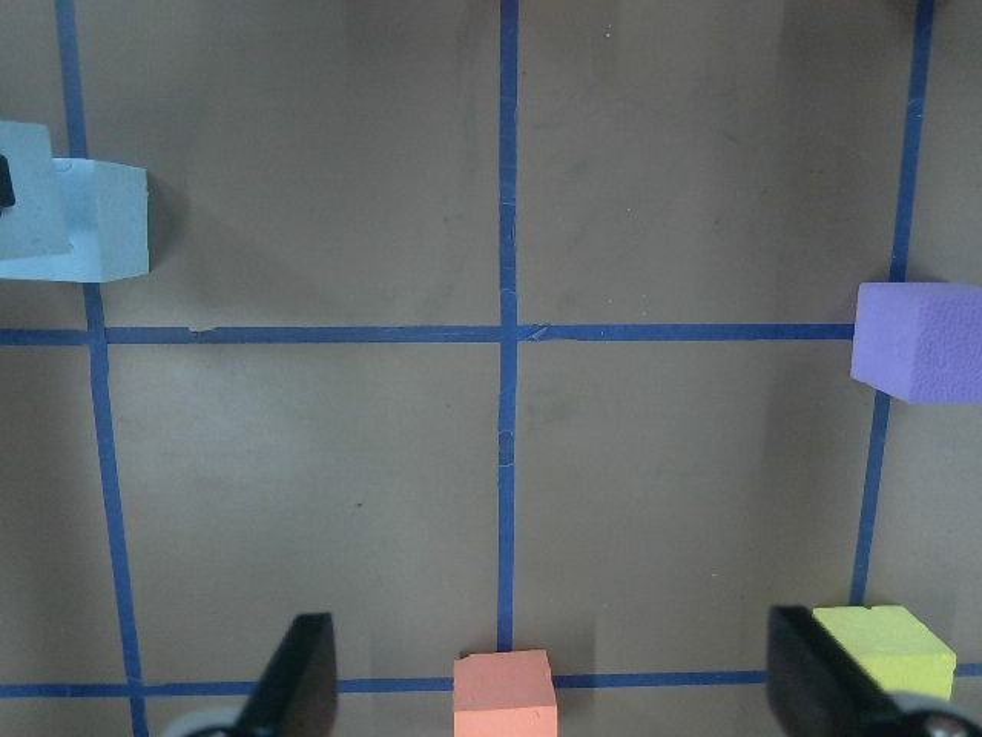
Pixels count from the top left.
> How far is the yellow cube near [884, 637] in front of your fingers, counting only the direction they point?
~267 millimetres.
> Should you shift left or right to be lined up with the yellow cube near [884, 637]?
Right.
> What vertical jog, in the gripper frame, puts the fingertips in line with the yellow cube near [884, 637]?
Down: 134 millimetres.
